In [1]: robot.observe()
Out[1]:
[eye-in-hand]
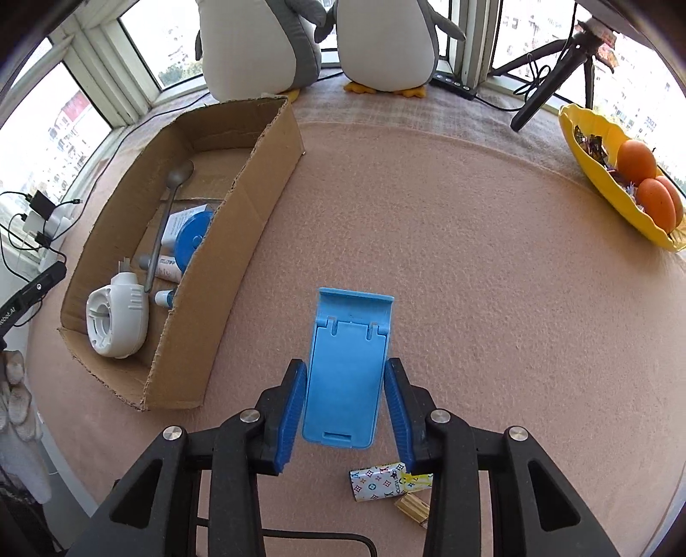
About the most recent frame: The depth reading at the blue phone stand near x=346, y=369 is 11 centimeters.
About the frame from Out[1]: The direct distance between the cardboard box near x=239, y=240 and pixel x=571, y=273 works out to 26 centimeters.
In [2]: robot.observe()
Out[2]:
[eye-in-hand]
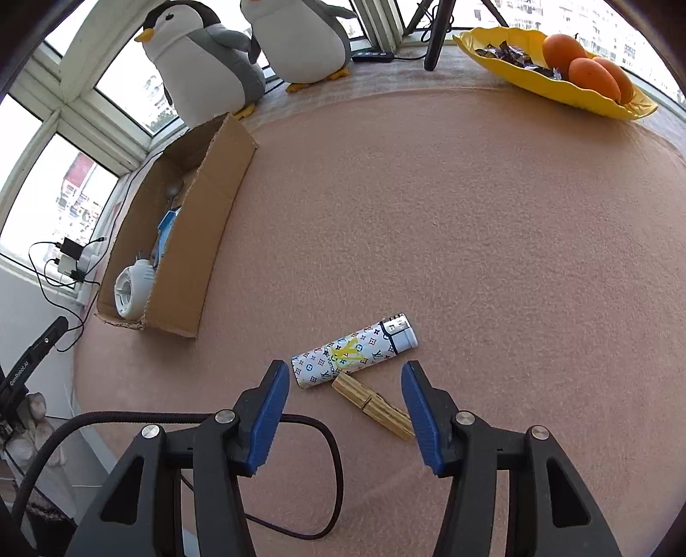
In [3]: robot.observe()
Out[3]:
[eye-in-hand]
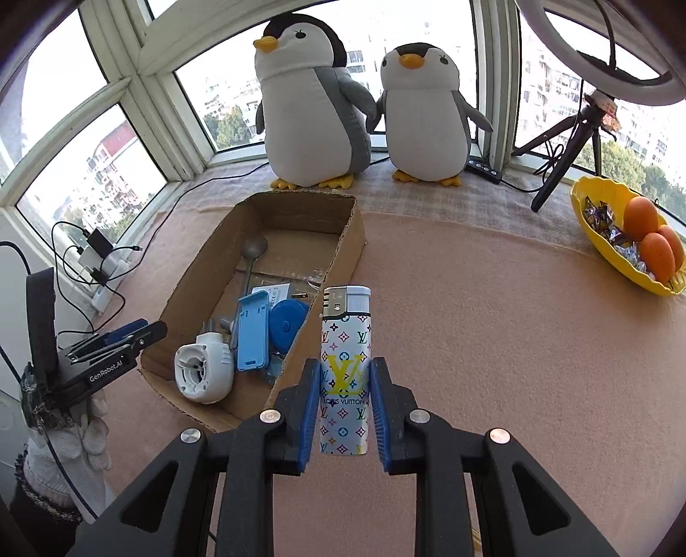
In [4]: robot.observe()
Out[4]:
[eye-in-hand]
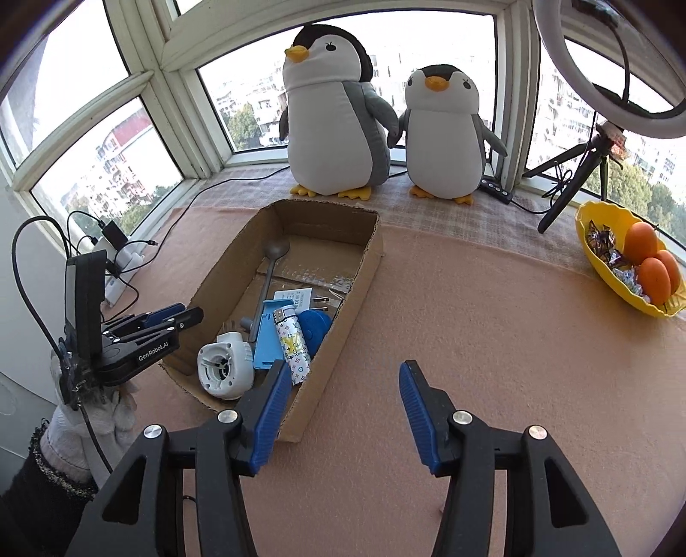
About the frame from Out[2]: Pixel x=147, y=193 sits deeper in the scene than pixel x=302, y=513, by 14 centimeters.
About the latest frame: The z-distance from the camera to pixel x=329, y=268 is 33 centimeters.
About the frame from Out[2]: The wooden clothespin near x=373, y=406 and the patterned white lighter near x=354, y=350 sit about 4 centimeters from each other.
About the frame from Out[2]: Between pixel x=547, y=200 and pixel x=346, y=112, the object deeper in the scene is pixel x=346, y=112.
